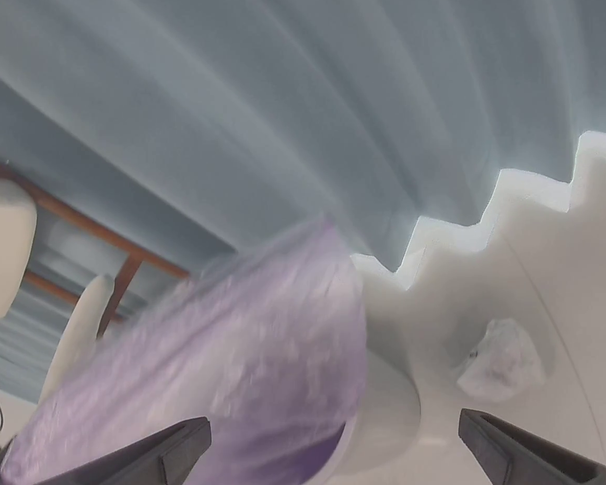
Prompt: Find the difference in distance from the camera, the spot at pixel (396, 325) versus the spot at pixel (174, 66).
Response: 0.182 m.

Prompt: Distance, the spot at pixel (532, 280) to the spot at pixel (174, 66)?
Response: 0.613 m.

Prompt: Give me the depth of the spot at pixel (428, 458).
Response: 0.302 m.

Prompt: Which is farther from the spot the photo was taken from, the spot at pixel (557, 336) or the spot at pixel (532, 280)?
Response: The spot at pixel (532, 280).

Prompt: Any idea how far the spot at pixel (136, 80) is from the spot at pixel (396, 325)?
Response: 0.587 m.

Prompt: How far does the spot at pixel (136, 80) lie from the point of view of this shot?
Response: 0.332 m.

Prompt: How far away does the spot at pixel (542, 267) sit from the point where this was shot?
Response: 0.358 m.

Prompt: Distance from the spot at pixel (428, 458) to the spot at pixel (542, 267)?
Response: 0.374 m.

